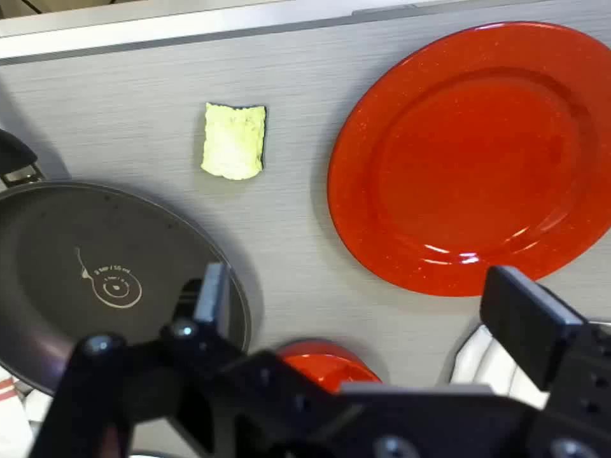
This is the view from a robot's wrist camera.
Which is closer to the camera if you compare the black frying pan located at (49, 274) and the red plate located at (488, 159)? Tell me briefly.
I'd say the red plate.

What's the distance to the counter located at (291, 203) from the camera position? Tell me briefly.
I'd estimate 18.1 inches.

Check if the sponge located at (233, 141) is closer to camera than the surface at (69, 217). True or false?
true

The surface at (109, 168): more than 10 inches from the lens or not? True or false?
true

